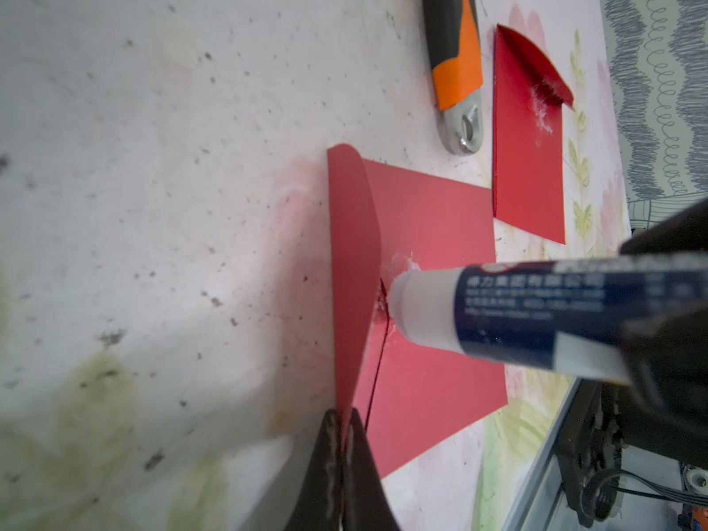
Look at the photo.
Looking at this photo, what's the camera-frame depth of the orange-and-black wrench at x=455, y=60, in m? Approx. 0.13 meters
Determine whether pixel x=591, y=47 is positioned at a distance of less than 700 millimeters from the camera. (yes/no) Yes
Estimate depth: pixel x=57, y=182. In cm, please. Approx. 6 centimeters
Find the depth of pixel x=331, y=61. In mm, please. Approx. 102 millimeters
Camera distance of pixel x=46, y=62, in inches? Approx. 2 inches
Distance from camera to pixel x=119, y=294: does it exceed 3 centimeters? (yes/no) Yes
